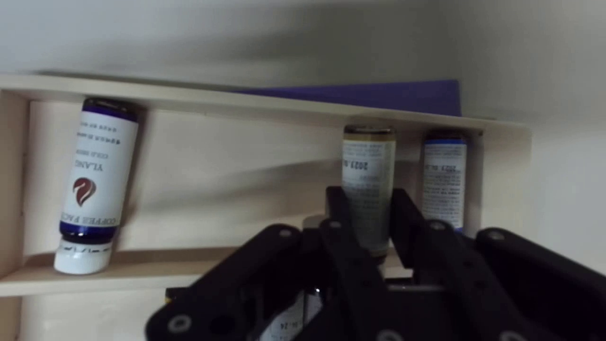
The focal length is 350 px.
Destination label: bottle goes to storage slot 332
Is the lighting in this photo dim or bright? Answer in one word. Dim
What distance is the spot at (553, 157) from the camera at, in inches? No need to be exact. 10 inches
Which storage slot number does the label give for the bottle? The label gives storage slot 332.
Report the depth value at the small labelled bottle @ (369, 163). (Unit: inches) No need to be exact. 6 inches
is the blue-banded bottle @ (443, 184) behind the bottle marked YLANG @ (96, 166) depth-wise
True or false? True
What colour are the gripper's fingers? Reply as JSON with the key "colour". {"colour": "black"}
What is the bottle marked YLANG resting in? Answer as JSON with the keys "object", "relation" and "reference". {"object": "bottle marked YLANG", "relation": "in", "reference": "wooden tray"}
